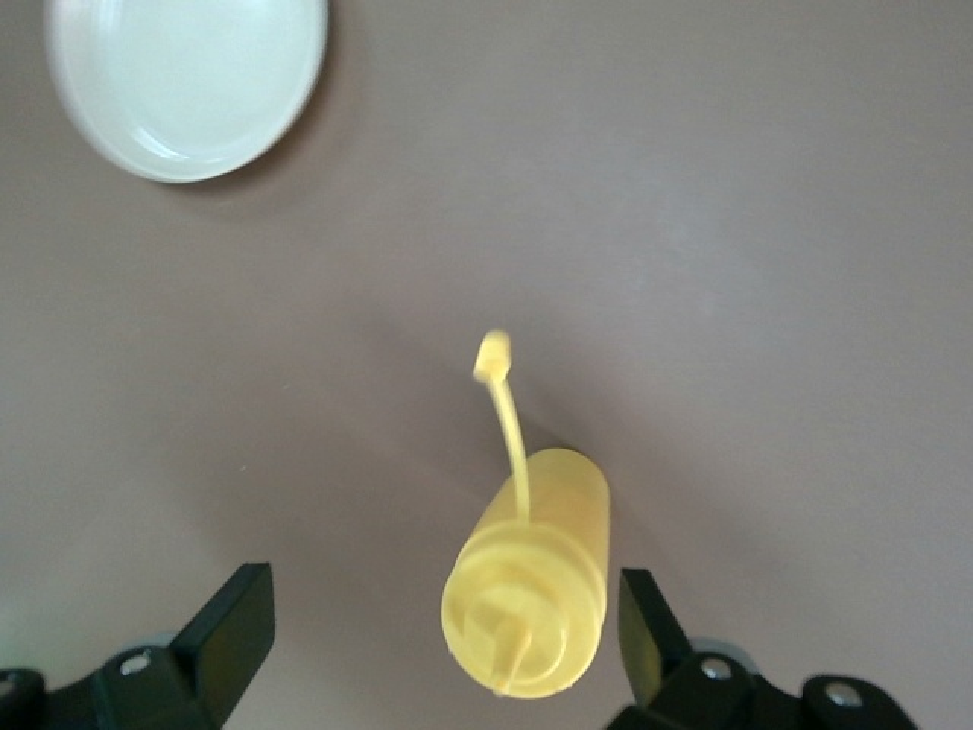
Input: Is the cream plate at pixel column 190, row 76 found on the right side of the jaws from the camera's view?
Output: no
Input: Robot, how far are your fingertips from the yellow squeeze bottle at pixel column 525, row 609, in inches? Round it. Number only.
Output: 2
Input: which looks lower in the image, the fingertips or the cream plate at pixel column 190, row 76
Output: the fingertips
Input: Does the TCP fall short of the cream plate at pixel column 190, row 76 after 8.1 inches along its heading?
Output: yes
